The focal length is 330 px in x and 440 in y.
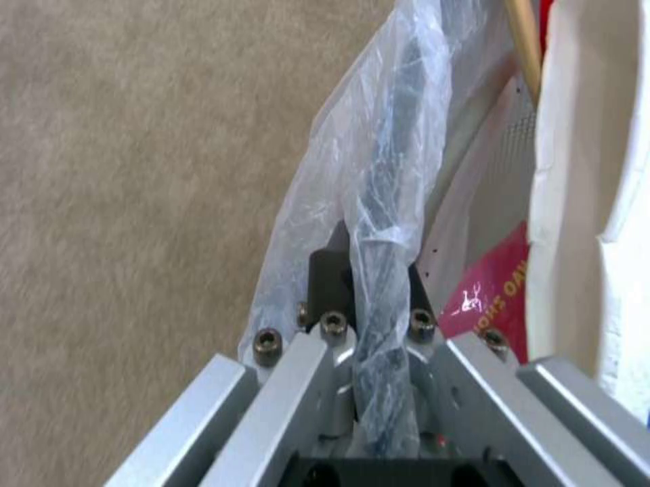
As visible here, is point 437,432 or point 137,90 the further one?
point 137,90

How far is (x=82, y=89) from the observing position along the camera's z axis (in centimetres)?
42.1

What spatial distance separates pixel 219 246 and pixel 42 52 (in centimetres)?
31.2

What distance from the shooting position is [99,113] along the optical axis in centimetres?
41.4

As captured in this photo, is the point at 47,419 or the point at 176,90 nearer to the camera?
the point at 47,419

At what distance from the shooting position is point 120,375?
0.334 m

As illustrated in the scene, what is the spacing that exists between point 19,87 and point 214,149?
0.804 ft

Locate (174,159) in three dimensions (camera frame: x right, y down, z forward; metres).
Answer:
(-0.188, -0.082, 0.412)

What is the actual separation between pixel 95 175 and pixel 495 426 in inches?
17.89

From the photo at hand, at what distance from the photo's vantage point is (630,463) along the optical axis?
0.199ft

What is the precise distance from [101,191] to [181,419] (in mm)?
402

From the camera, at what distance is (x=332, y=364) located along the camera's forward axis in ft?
0.295

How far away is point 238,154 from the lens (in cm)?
42.6

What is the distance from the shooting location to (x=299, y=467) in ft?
0.209

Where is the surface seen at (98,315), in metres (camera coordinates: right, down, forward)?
(-0.240, 0.054, 0.347)

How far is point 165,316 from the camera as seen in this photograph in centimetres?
35.7

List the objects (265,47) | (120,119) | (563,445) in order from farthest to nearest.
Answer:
1. (265,47)
2. (120,119)
3. (563,445)
